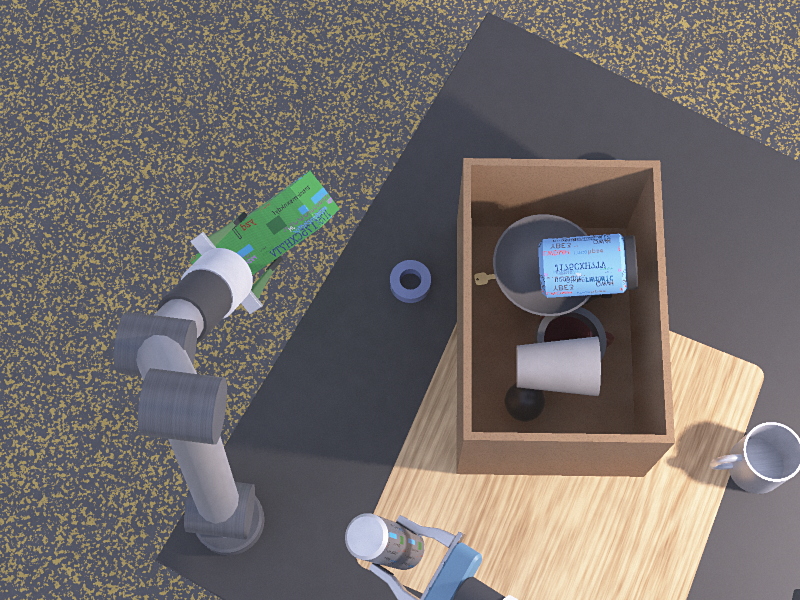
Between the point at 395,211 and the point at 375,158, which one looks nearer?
the point at 395,211

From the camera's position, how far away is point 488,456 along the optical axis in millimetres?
1704

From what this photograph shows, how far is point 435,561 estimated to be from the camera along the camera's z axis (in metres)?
1.782

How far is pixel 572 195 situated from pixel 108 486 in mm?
1296

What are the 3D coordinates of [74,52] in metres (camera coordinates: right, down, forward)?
(-0.741, -0.564, 2.981)

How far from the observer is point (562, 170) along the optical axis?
1.742 meters

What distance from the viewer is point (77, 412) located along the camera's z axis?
8.901 ft

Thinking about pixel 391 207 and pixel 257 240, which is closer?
pixel 257 240

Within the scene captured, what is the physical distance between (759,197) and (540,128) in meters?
0.342

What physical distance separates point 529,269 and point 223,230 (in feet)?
1.360

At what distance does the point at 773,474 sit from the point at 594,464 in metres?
0.270

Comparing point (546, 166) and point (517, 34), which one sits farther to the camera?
point (517, 34)

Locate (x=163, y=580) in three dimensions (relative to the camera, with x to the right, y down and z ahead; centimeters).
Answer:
(-47.1, 55.8, 260.3)

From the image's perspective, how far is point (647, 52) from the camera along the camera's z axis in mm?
2978

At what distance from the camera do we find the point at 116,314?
9.123ft

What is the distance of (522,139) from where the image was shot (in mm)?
1984

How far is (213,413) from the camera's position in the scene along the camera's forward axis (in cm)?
134.0
